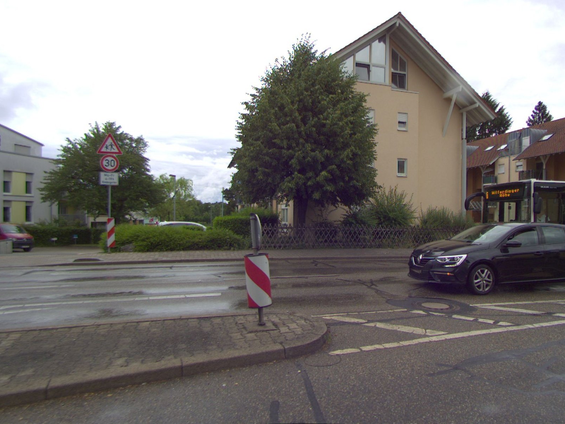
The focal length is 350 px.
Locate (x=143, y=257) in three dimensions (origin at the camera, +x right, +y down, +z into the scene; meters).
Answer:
(-4.32, 1.38, 11.21)

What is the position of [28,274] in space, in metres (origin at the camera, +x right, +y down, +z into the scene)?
(-6.05, 1.43, 8.75)

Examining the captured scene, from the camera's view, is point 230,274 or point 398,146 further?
point 398,146

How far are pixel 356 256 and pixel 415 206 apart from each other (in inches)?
440

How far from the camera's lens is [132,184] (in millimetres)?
34828

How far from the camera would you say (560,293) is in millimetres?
6487

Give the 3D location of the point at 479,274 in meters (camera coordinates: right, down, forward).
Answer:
(3.96, 1.20, 6.72)

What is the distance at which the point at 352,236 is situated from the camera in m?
16.2

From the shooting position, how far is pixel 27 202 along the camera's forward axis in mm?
37699

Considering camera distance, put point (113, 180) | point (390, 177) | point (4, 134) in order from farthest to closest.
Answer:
point (4, 134), point (390, 177), point (113, 180)

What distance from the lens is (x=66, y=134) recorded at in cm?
3546

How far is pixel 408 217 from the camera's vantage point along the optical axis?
1788 centimetres

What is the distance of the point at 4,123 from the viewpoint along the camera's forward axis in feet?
123

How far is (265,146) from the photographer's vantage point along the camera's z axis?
14.7 meters

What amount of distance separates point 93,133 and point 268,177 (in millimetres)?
26823

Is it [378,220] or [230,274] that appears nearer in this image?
[230,274]

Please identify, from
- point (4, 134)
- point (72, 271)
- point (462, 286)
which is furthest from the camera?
point (4, 134)

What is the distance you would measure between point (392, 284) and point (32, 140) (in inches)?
1644

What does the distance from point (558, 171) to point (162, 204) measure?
44.0 metres

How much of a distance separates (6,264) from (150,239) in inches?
166

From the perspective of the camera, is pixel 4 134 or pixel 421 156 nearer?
pixel 421 156

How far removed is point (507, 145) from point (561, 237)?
40023 mm

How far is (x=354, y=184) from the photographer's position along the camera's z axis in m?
14.5
